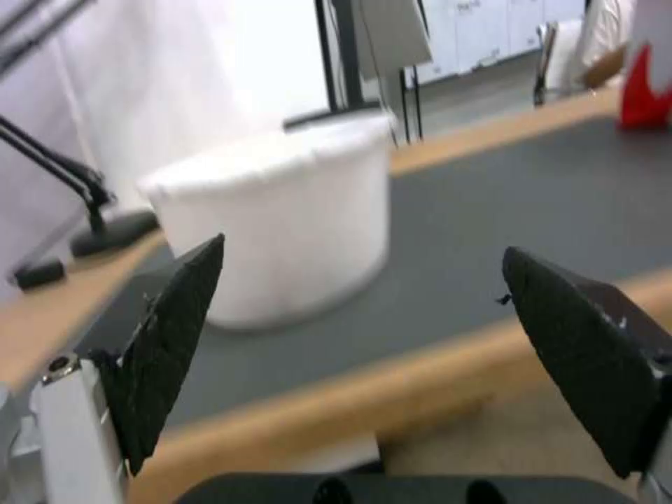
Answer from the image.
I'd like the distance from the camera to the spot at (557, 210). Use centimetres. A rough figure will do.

33 cm.

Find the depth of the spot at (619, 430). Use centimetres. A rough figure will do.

7 cm.

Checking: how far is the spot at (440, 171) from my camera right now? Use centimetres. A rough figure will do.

54 cm.

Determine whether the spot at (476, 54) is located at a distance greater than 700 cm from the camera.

No.

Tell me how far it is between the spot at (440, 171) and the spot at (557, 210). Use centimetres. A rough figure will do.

23 cm.

